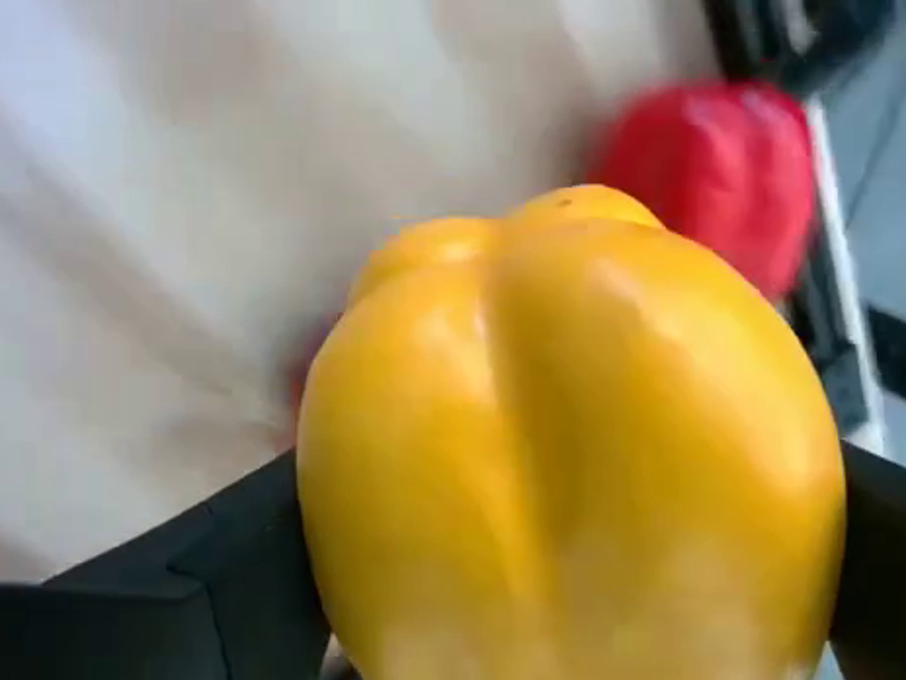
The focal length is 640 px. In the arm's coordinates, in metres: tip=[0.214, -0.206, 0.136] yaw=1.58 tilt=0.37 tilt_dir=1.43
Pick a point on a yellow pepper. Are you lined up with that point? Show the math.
Yellow pepper: at (571, 460)
Where the gripper would land: (584, 458)
Offset right in the image ≈ -0.017 m
Offset up in the image ≈ 0.021 m
Image right, in the arm's axes = (cos(yaw), sin(yaw)) = (cos(1.58), sin(1.58)) = (-0.009, 1.000)
Image up, in the arm's axes = (-sin(yaw), cos(yaw)) = (-1.000, -0.009)
Move = offset right · image right + offset up · image up = -0.017 · (-0.009, 1.000) + 0.021 · (-1.000, -0.009) = (-0.021, -0.017) m
New position = tip + move = (0.214, -0.206) + (-0.021, -0.017) = (0.193, -0.223) m
Distance to move = √((-0.021)² + (-0.017)²) = 0.027 m
Lined up (within 0.02 m)? 0.027 ≥ 0.02, so no
